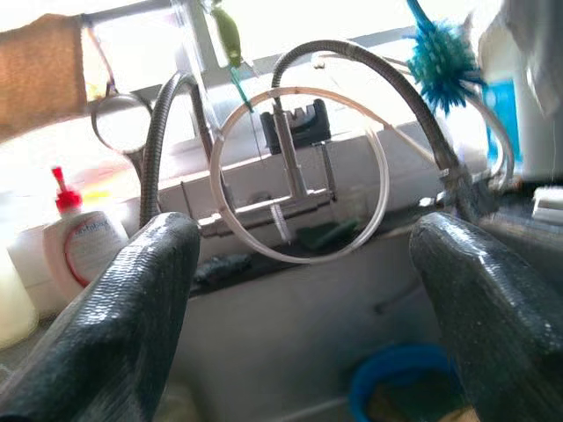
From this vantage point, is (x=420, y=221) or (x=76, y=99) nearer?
(x=420, y=221)

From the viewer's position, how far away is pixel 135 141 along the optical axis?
45.2cm

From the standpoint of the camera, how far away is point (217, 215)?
1.414ft

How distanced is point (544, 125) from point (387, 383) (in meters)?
0.36

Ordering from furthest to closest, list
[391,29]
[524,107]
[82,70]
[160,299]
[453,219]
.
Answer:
[391,29], [82,70], [524,107], [453,219], [160,299]

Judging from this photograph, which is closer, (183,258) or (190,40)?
(183,258)

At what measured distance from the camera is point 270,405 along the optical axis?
46.7 cm

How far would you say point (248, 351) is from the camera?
452 mm

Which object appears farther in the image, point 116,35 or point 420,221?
point 116,35

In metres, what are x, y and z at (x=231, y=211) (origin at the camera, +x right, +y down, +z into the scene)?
(-0.064, 0.002, 0.429)

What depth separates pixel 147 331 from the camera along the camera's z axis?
6.3cm

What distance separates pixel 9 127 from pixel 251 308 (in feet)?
1.21

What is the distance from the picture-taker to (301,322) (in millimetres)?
456

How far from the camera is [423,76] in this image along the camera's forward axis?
12.47 inches

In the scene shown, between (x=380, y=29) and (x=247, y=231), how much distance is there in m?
0.34

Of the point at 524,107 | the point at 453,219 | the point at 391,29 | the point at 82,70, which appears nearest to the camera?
the point at 453,219

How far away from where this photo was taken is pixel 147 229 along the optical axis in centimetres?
8.5

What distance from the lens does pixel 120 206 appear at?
0.46m

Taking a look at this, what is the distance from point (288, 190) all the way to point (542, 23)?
0.33 meters

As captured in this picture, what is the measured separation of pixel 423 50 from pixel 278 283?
0.30 meters

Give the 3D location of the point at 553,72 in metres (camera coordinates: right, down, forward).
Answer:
(0.275, -0.140, 0.353)

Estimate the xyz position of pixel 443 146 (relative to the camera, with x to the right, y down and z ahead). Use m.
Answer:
(0.140, -0.055, 0.303)

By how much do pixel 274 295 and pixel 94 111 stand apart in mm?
324
